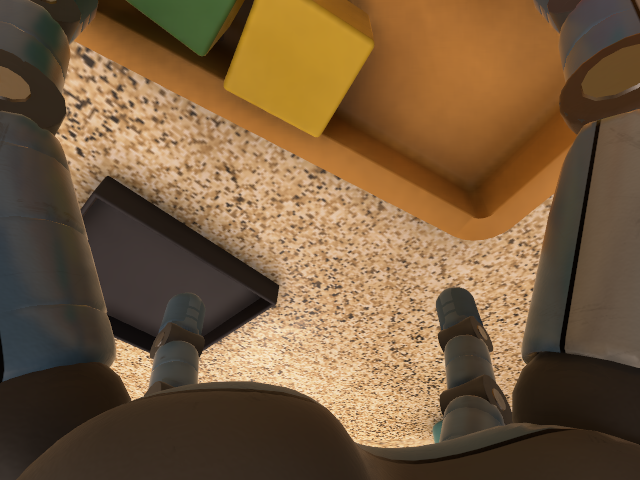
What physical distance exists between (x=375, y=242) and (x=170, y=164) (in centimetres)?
13.0

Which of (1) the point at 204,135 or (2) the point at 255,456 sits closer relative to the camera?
(2) the point at 255,456

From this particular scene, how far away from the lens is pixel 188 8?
119mm

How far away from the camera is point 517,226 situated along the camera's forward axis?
0.750 ft

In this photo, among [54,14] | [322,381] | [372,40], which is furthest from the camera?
[322,381]

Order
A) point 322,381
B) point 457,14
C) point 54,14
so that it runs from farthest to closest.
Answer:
point 322,381, point 457,14, point 54,14

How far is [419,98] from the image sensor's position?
0.576 feet

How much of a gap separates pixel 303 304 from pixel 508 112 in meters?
0.19

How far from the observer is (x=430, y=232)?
0.23 metres

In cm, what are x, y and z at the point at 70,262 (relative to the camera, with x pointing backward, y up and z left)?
(-6.0, -0.4, 4.0)

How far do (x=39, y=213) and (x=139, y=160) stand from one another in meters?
0.16

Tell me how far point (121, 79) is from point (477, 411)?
0.21 metres

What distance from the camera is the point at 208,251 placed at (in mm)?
241

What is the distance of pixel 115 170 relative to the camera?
0.21m

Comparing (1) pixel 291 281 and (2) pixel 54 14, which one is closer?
(2) pixel 54 14

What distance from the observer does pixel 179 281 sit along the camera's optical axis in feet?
0.89

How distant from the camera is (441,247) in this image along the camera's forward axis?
243 millimetres

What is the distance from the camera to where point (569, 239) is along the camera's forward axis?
0.06 m

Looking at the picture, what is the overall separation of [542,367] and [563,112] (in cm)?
5.2

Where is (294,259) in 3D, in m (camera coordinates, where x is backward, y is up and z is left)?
(-0.256, -0.013, 0.017)

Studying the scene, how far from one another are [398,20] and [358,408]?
0.37 metres

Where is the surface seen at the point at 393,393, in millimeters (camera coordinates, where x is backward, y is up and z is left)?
(-382, -155, -74)

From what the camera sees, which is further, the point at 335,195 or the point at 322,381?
the point at 322,381
